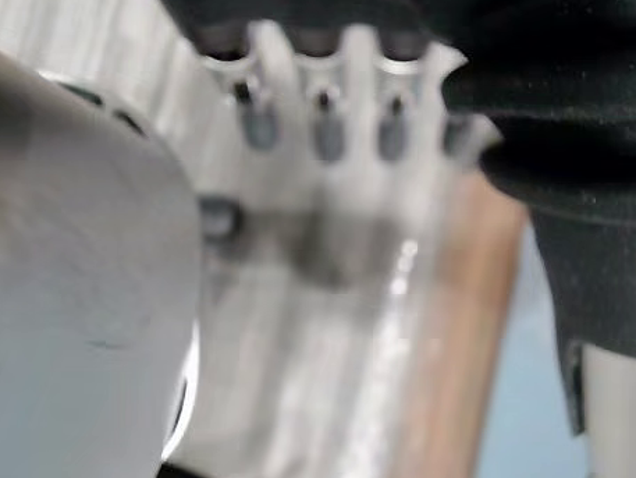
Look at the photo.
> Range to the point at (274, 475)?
Approximately 58.1 cm.
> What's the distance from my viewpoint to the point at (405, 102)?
I'd say 15.1 cm.
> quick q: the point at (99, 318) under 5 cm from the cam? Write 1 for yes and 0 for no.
0
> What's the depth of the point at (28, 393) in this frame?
It's roughly 9.8 cm from the lens.
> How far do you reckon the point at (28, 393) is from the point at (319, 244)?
roughly 47.9 cm
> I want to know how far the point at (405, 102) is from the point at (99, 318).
Just about 12.0 cm.
